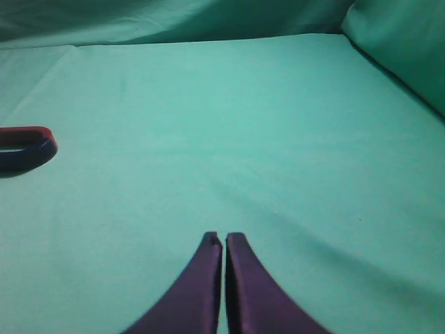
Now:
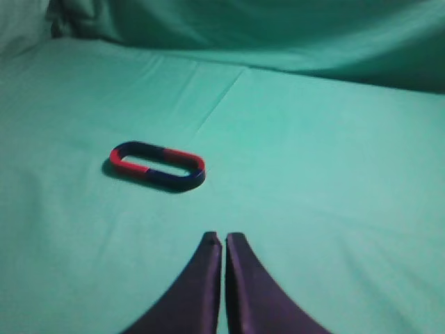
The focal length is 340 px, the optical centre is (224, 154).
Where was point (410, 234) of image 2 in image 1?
[272, 146]
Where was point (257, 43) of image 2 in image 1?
[79, 18]
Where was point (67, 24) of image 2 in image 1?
out of view
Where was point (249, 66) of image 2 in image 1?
[75, 45]
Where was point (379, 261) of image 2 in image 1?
[248, 177]
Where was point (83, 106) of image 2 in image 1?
out of view
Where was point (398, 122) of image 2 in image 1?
[240, 62]
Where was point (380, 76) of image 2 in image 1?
[215, 31]
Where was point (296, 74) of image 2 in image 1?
[132, 44]
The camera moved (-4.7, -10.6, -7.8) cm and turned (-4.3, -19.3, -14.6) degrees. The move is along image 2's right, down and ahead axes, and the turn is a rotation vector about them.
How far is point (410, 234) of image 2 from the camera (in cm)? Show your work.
In image 1: (272, 146)
Lens distortion: small
Corrected for the turn = (272, 146) rotated by (4.3, 19.3, 14.6) degrees = (403, 148)
Shift in y = 148 - 234 = -86 px
Pixels from centre = 148 - 154 = -6 px
Depth = (focal length * move down - pixels from centre * move ahead) / shift = (340 * (-10.6) - (-6) * (-7.8)) / (-86) = (-3604 - 46.8) / (-86) = -3650.8 / (-86) = 42.5 cm
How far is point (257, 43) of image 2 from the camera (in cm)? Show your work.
In image 1: (79, 18)
Lens distortion: small
Corrected for the turn = (79, 18) rotated by (4.3, 19.3, 14.6) degrees = (237, -20)
Shift in y = -20 - 43 = -63 px
Pixels from centre = -20 - 154 = -174 px
Depth = (focal length * move down - pixels from centre * move ahead) / shift = (340 * (-10.6) - (-174) * (-7.8)) / (-63) = (-3604 - 1357.2) / (-63) = -4961.2 / (-63) = 78.7 cm
